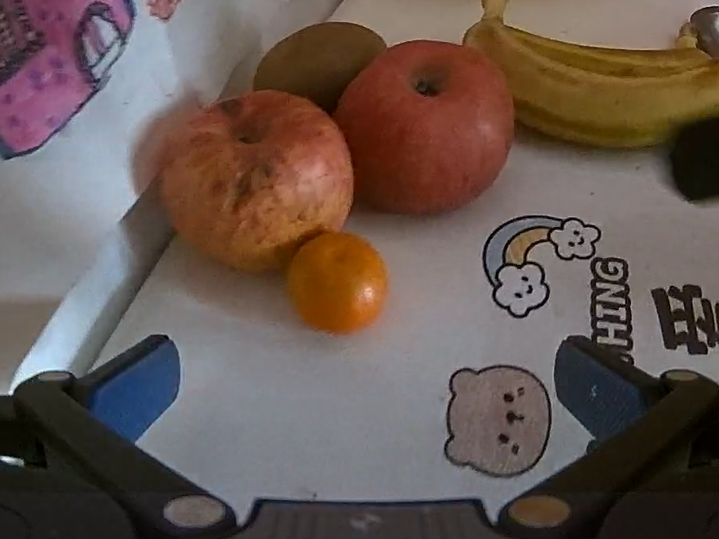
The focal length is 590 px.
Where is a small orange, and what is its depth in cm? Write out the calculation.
Location: (339, 283)
Endpoints: (316, 237), (361, 328)
Size in the image = √((361 − 316)² + (328 − 237)²) = 102 px
Physical size ≈ 3.3 cm
Depth = focal length × physical size ÷ size in the image = 590 × 3.3 ÷ 102 = 19.1 cm
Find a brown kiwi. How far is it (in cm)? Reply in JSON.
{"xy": [317, 61], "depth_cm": 24.4}
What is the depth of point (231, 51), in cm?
26.3
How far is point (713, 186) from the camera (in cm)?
11.4
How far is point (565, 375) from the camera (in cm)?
12.9
